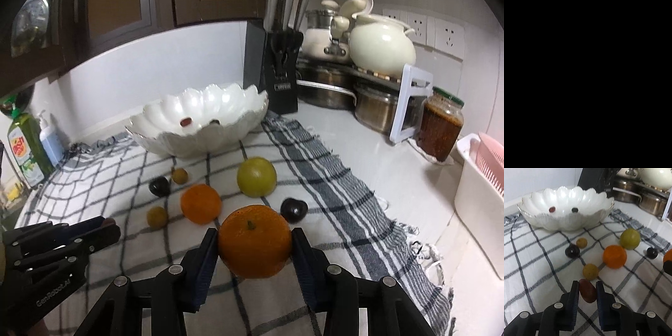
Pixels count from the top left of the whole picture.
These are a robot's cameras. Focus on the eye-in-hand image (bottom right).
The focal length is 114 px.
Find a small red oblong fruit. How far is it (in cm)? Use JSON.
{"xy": [587, 293], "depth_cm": 10.9}
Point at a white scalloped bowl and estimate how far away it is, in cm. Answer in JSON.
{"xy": [544, 221], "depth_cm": 21.9}
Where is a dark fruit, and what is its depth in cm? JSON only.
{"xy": [574, 209], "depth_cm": 34.7}
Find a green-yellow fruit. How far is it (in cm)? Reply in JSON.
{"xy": [630, 238], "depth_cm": 23.1}
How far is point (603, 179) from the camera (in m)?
0.36
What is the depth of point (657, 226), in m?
0.37
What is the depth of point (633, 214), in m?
0.41
